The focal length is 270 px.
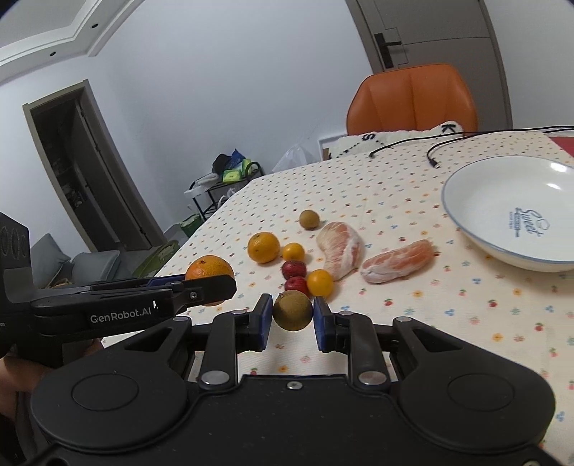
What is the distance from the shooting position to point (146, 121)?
2.09 meters

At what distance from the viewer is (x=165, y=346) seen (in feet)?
0.22

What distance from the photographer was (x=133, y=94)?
1942mm

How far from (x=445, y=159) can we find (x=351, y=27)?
1444mm

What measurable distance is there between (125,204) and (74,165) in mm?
1043

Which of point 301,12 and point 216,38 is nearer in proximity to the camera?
point 301,12

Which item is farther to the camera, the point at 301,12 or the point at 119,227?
the point at 119,227

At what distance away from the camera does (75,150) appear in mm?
2238

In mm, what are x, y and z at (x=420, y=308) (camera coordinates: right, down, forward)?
(100, 57, 192)

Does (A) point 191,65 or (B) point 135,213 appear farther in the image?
(B) point 135,213

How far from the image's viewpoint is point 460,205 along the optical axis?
0.24 metres

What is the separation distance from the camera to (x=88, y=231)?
9.201 feet

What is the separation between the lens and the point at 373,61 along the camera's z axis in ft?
4.42

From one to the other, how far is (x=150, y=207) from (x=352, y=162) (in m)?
2.64

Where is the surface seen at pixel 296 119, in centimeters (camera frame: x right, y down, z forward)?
(1.1, -81.2, 174.6)

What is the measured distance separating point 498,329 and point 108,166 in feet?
10.09

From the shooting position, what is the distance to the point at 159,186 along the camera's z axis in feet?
8.25
